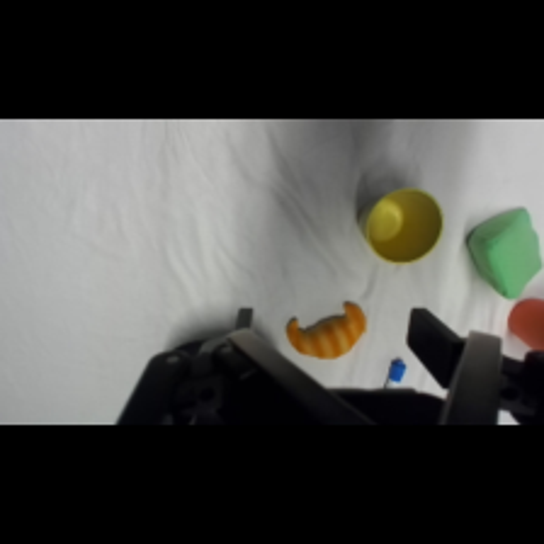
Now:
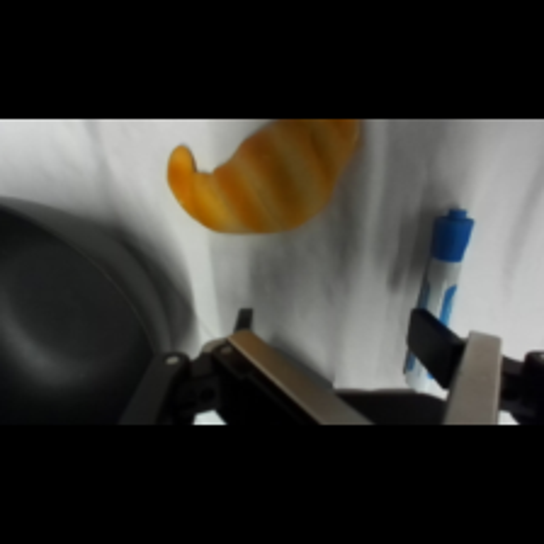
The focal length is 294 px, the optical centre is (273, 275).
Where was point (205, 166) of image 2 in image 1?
[302, 325]
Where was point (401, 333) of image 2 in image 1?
hidden
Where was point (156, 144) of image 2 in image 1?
[285, 315]
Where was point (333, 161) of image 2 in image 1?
[354, 339]
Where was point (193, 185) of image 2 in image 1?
[298, 334]
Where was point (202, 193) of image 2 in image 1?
[302, 339]
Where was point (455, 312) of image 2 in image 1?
hidden
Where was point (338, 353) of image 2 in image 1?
hidden
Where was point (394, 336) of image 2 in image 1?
hidden
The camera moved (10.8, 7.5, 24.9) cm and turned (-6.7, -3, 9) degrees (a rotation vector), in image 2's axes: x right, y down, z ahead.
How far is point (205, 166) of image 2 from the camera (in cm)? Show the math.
In image 1: (302, 325)
Lens distortion: small
With the camera's turn undone = (302, 325) rotated by (6.7, 3, -9) degrees = (322, 284)
Parallax in y = 284 - 166 = 118 px
Pixels from centre = 284 - 275 = 9 px
Depth = (focal length * move down - pixels from centre * move ahead) / parallax = (294 * 7.5 - 9 * 24.9) / 118 = (2205 - 224.1) / 118 = 1980.9 / 118 = 16.8 cm
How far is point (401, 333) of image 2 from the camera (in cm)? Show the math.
In image 1: hidden, so can't triangulate
Depth ≈ 19.9 cm
